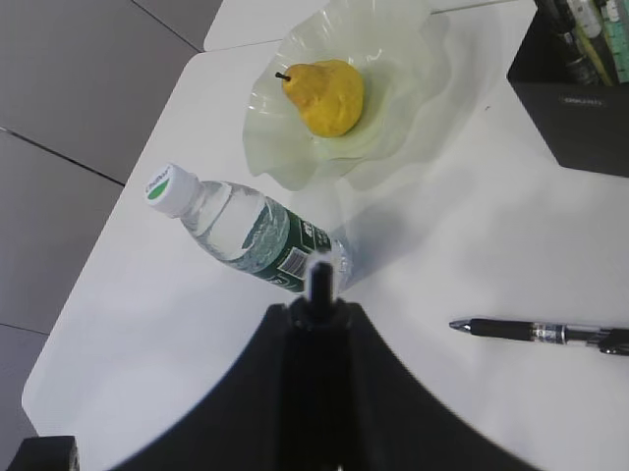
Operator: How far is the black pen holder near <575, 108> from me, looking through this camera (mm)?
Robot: ~254 millimeters
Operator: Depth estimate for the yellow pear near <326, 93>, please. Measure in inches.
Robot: ~17.4 inches
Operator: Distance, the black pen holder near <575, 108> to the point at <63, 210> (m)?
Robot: ~1.172 meters
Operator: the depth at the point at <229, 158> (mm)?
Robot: ~618 millimeters
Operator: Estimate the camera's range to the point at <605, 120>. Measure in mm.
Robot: ~252 millimeters
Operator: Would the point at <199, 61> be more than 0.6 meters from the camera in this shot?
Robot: yep
